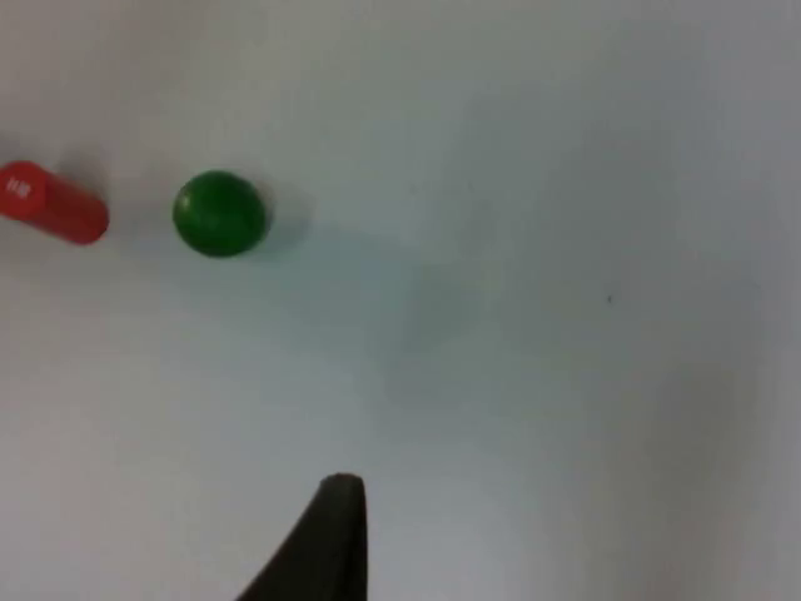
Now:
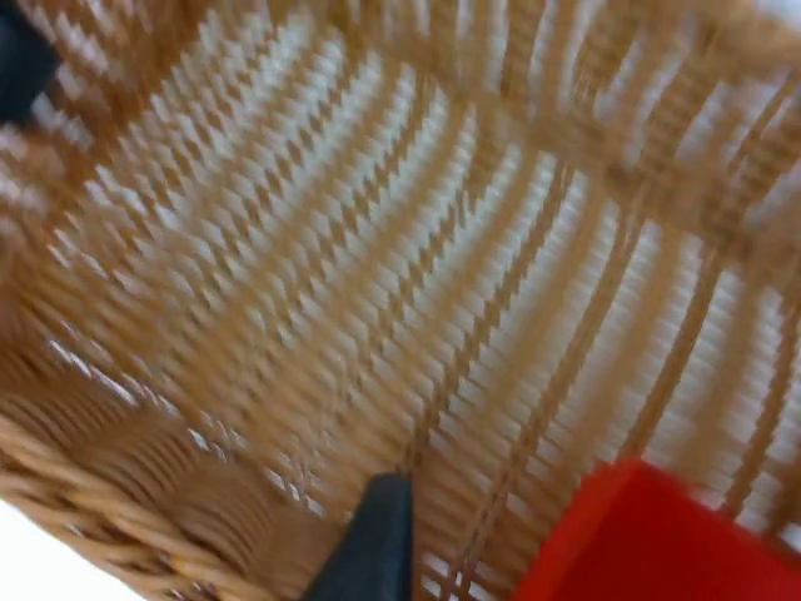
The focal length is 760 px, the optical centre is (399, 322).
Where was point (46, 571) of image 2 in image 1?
out of view
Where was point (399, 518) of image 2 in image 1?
on the gripper
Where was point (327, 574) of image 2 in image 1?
on the gripper
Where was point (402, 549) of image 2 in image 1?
on the gripper
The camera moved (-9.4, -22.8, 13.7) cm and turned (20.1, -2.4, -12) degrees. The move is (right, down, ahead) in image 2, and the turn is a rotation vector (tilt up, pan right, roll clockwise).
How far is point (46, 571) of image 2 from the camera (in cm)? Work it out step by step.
In image 1: out of view, so can't triangulate
Depth ≈ 33.4 cm
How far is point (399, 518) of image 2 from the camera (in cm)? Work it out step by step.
In image 1: it moves with the camera, so can't triangulate
Depth ≈ 9.9 cm
